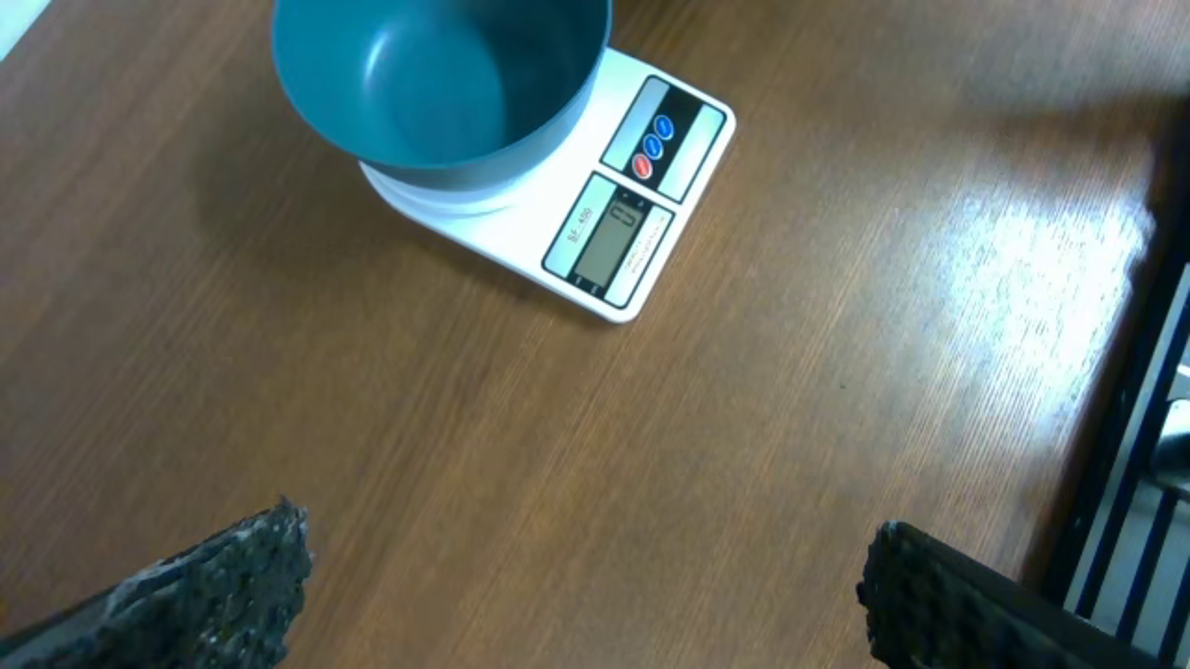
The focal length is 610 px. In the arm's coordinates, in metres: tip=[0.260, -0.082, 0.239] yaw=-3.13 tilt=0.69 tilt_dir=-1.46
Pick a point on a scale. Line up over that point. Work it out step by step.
Scale: at (581, 223)
Going straight down, the gripper lands at: (629, 497)
Gap right in the image ~ -0.027 m
Gap up in the image ~ 0.155 m
Image right, in the arm's axes = (cos(yaw), sin(yaw)) = (cos(-3.13), sin(-3.13)) = (-1.000, -0.012)
Image up, in the arm's axes = (-sin(yaw), cos(yaw)) = (0.012, -1.000)
Move = gap right * image right + gap up * image up = -0.027 * (-1.000, -0.012) + 0.155 * (0.012, -1.000) = (0.029, -0.155) m
New position = tip + move = (0.260, -0.082) + (0.029, -0.155) = (0.289, -0.237) m
Distance to move = sqrt(0.029**2 + (-0.155)**2) = 0.158 m
Lined up before the move (within 0.02 m)? 0.158 >= 0.02, so no
